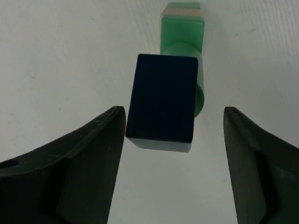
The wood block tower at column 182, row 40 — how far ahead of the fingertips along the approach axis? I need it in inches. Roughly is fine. 3 in
